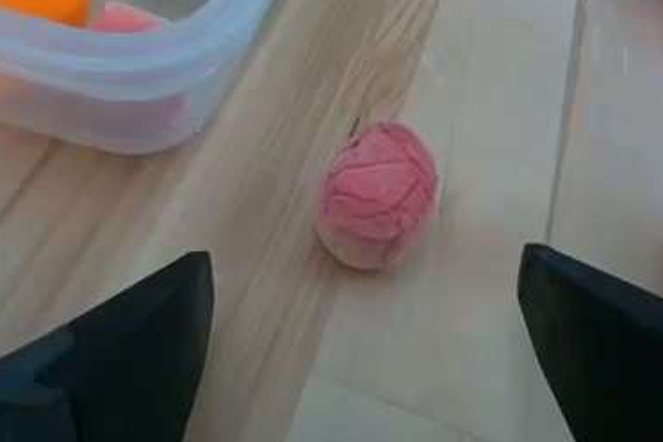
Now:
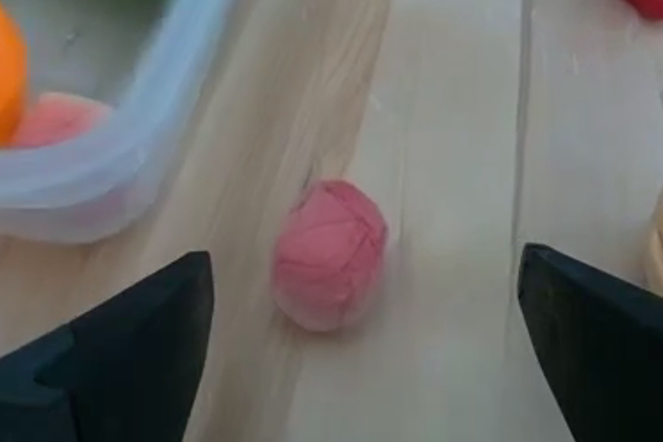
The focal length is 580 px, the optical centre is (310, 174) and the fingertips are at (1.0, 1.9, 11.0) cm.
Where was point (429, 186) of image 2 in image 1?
[474, 150]
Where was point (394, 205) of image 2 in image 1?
[441, 162]
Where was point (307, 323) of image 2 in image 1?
[348, 259]
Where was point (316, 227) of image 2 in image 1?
[371, 164]
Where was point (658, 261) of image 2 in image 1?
out of view
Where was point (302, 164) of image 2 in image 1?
[351, 110]
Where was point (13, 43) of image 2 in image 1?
out of view
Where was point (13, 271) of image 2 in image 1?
[55, 176]
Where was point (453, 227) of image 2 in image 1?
[495, 194]
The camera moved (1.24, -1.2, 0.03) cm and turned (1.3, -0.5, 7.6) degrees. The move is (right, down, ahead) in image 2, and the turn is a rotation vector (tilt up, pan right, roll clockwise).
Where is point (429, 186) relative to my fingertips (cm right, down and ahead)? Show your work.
Match in image 1: (474, 150)
Lens distortion: small
With the camera's turn undone = (474, 150) rotated by (-1.3, 0.5, -7.6) degrees = (476, 141)
Parallax in x = 476 - 429 = 47 px
Pixels from centre = 476 - 310 = 166 px
Depth = (focal length * move right - pixels from centre * move ahead) / parallax = (580 * 1.24 - 166 * 0.03) / 47 = (719.2 - 4.98) / 47 = 714.22 / 47 = 15.2 cm
Right of the camera = (x - centre x) * depth / focal length = (429 - 310) * 15.2 / 580 = 3.1 cm
Down from the camera = (y - centre y) * depth / focal length = (186 - 174) * 15.2 / 580 = 0.3 cm
Offset = (right, down, depth) - fingertips = (3.1, 0.3, 15.2) - (1.0, 1.9, 11.0) = (2.1, -1.6, 4.2) cm
If I closed now, would that point be between the fingertips? no
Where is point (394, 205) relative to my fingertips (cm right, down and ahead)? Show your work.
Match in image 1: (441, 162)
Lens distortion: small
With the camera's turn undone = (441, 162) rotated by (-1.3, 0.5, -7.6) degrees = (444, 158)
Parallax in x = 444 - 394 = 50 px
Pixels from centre = 444 - 310 = 134 px
Depth = (focal length * move right - pixels from centre * move ahead) / parallax = (580 * 1.24 - 134 * 0.03) / 50 = (719.2 - 4.02) / 50 = 715.18 / 50 = 14.3 cm
Right of the camera = (x - centre x) * depth / focal length = (394 - 310) * 14.3 / 580 = 2.1 cm
Down from the camera = (y - centre y) * depth / focal length = (205 - 174) * 14.3 / 580 = 0.8 cm
Offset = (right, down, depth) - fingertips = (2.1, 0.8, 14.3) - (1.0, 1.9, 11.0) = (1.1, -1.1, 3.3) cm
If I closed now, would that point be between the fingertips? no
